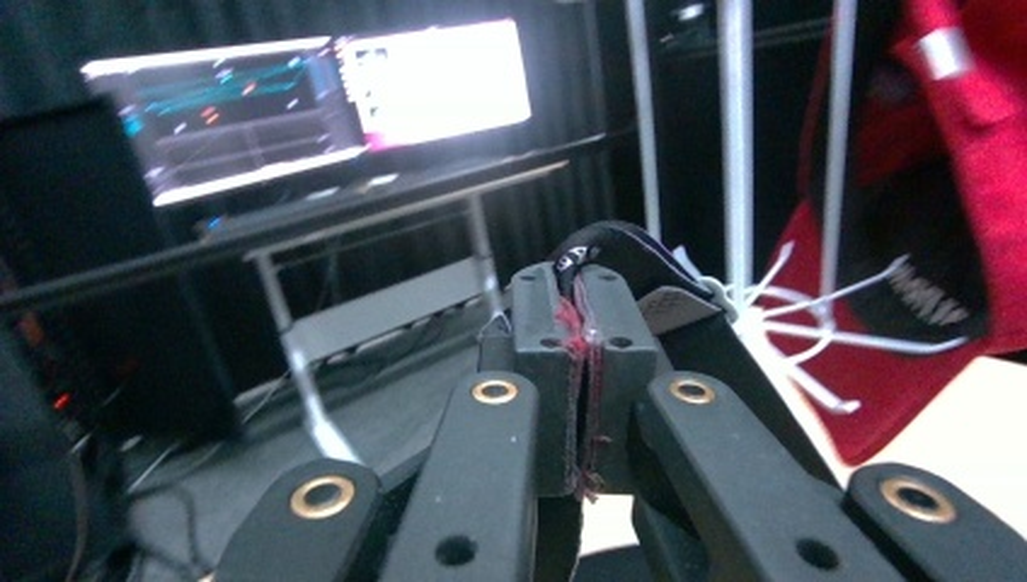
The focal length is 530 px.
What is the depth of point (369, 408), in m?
1.862
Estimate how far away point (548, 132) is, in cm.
255.2
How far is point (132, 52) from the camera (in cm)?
130.0
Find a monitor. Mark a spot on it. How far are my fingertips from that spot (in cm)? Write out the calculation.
Where the fingertips would meet: at (558, 326), depth ≈ 11.4 cm
Monitor: at (236, 115), depth ≈ 143.0 cm
Ahead = object depth − fingertip depth = 143.0 − 11.4 = 131.6 cm
Right of the fingertips ≈ -76.9 cm
Down from the fingertips ≈ -49.1 cm
Distance = √(ahead² + right² + down²) = √(131.6² + (-76.9)² + (-49.1)²) = 160.1 cm
